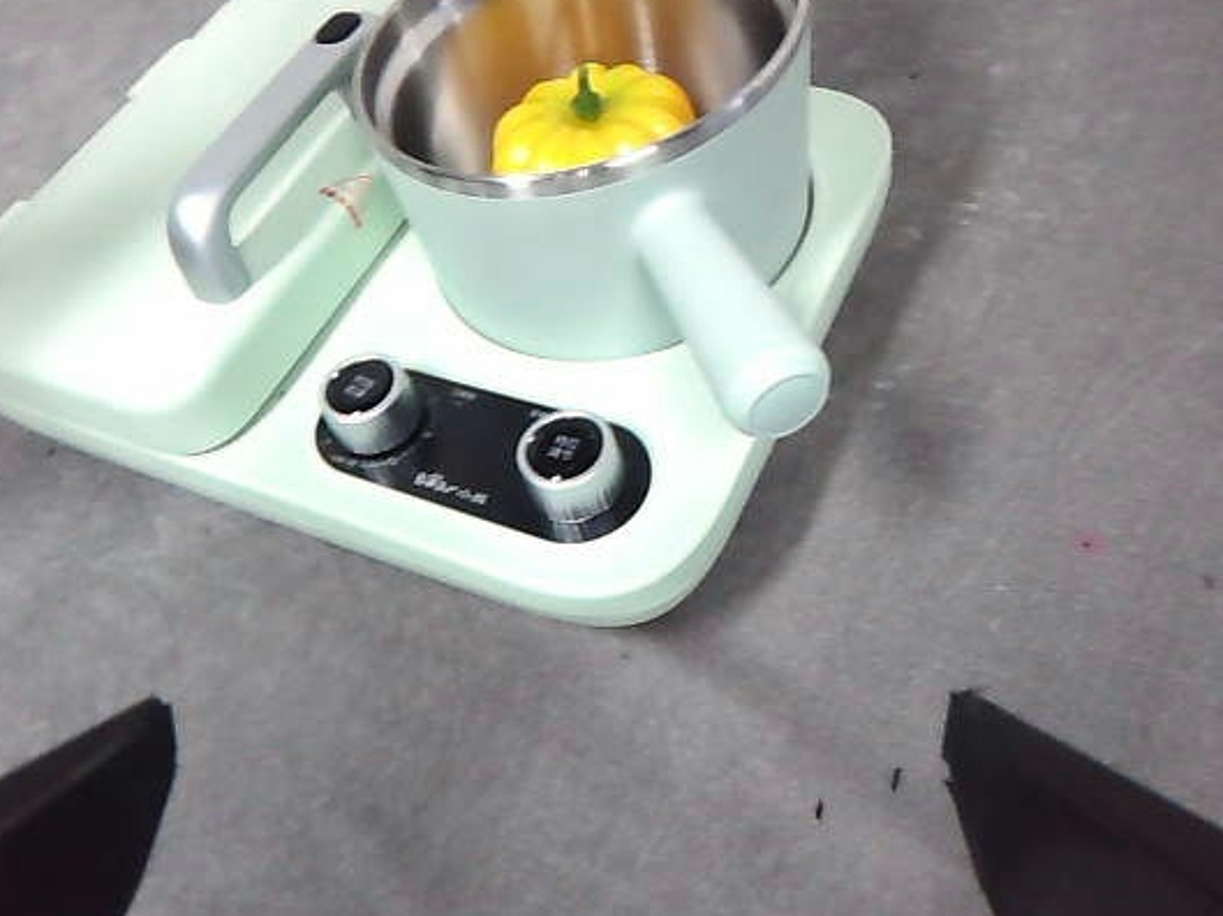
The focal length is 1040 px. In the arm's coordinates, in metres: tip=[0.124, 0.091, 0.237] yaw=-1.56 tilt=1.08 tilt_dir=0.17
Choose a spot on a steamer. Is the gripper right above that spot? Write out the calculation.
Steamer: pixel (599, 220)
Going straight down, the gripper lands: below the picture
Offset right in the picture ≈ -0.014 m
Offset up in the picture ≈ 0.217 m
Picture right, in the arm's axes = (cos(yaw), sin(yaw)) = (cos(-1.56), sin(-1.56)) = (0.011, -1.000)
Picture up, in the arm's axes = (-sin(yaw), cos(yaw)) = (1.000, 0.011)
Move = offset right * picture right + offset up * picture up = -0.014 * (0.011, -1.000) + 0.217 * (1.000, 0.011) = (0.217, 0.016) m
Target = tip + move = (0.124, 0.091) + (0.217, 0.016) = (0.341, 0.107) m
Length of the move = sqrt(0.217^2 + 0.016^2) = 0.218 m
Lined up (within 0.02 m)? 0.218 >= 0.02, so no
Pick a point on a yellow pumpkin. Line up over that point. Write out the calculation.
Yellow pumpkin: pixel (595, 119)
Going straight down, the gripper lands: below the picture
Offset right in the picture ≈ -0.017 m
Offset up in the picture ≈ 0.291 m
Picture right, in the arm's axes = (cos(yaw), sin(yaw)) = (cos(-1.56), sin(-1.56)) = (0.011, -1.000)
Picture up, in the arm's axes = (-sin(yaw), cos(yaw)) = (1.000, 0.011)
Move = offset right * picture right + offset up * picture up = -0.017 * (0.011, -1.000) + 0.291 * (1.000, 0.011) = (0.291, 0.020) m
Target = tip + move = (0.124, 0.091) + (0.291, 0.020) = (0.415, 0.111) m
Length of the move = sqrt(0.291^2 + 0.020^2) = 0.292 m
Lined up to begin with (within 0.02 m)? 0.292 >= 0.02, so no
